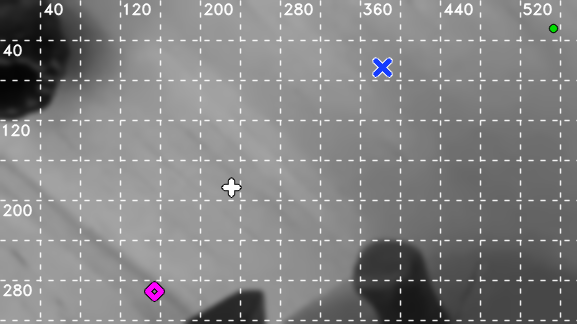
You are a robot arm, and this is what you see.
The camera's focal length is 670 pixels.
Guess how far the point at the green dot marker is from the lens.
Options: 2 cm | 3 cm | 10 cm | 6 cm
10 cm
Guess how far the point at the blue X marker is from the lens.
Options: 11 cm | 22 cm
11 cm
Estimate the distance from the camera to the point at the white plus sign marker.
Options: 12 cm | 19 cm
12 cm
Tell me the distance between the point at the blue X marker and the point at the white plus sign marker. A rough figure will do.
3 cm
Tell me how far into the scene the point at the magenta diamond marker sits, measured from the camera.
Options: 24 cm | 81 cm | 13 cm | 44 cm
13 cm
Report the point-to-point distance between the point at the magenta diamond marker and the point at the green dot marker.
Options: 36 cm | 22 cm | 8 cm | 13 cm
8 cm
